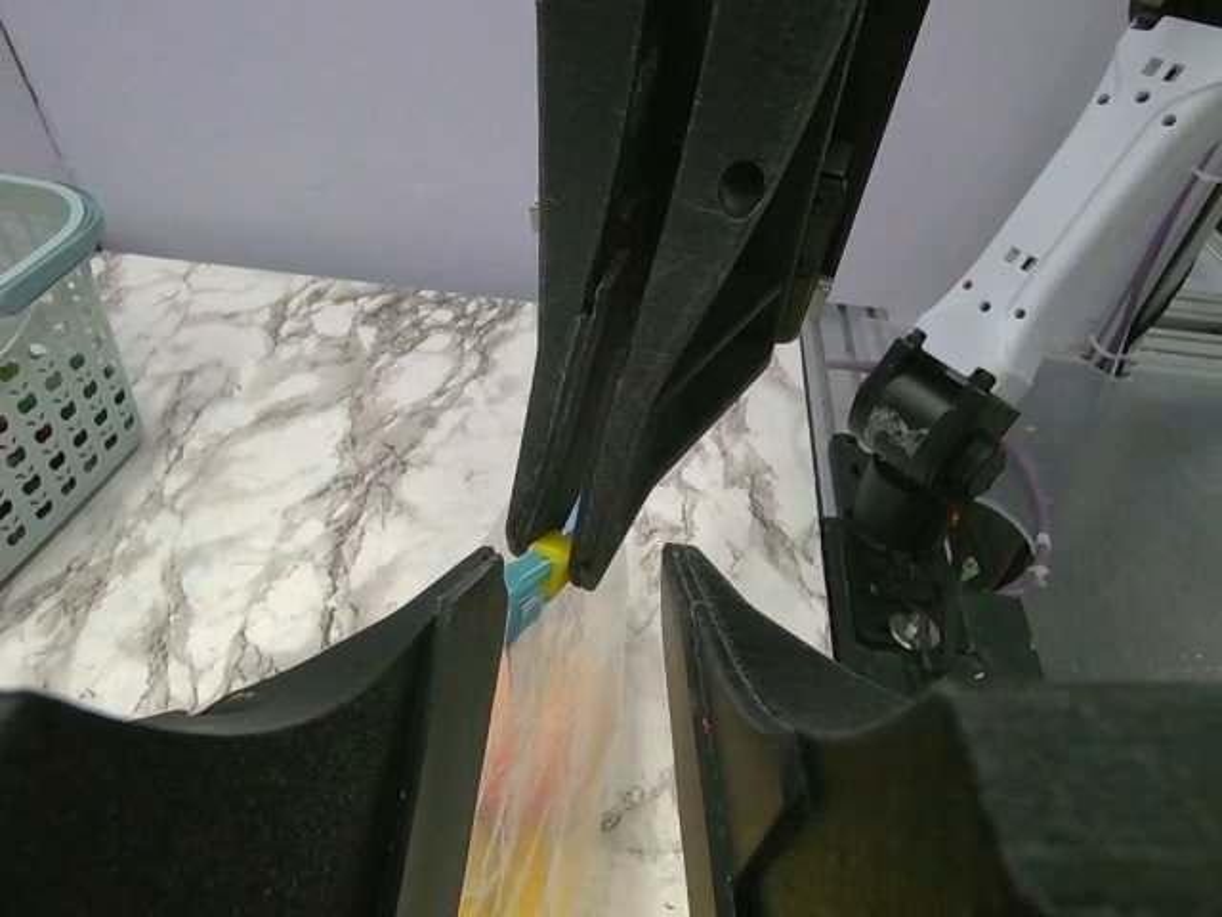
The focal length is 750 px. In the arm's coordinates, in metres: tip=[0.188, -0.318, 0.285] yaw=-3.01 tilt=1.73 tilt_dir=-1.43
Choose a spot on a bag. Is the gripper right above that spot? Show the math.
Bag: pixel (554, 726)
Where the gripper would land: (581, 561)
Gap right in the picture ≈ -0.014 m
Gap up in the picture ≈ 0.119 m (as if seen from straight overhead; perspective puts the point's pixel below the landing spot)
Picture right, in the arm's axes = (cos(yaw), sin(yaw)) = (cos(-3.01), sin(-3.01)) = (-0.991, -0.131)
Picture up, in the arm's axes = (-sin(yaw), cos(yaw)) = (0.131, -0.991)
Move = gap right × picture right + gap up × picture up = -0.014 × (-0.991, -0.131) + 0.119 × (0.131, -0.991) = (0.029, -0.116) m
New position = tip + move = (0.188, -0.318) + (0.029, -0.116) = (0.217, -0.434) m
Length of the move = √(0.029² + (-0.116)²) = 0.120 m
Lined up (within 0.02 m)? 0.120 ≥ 0.02, so no
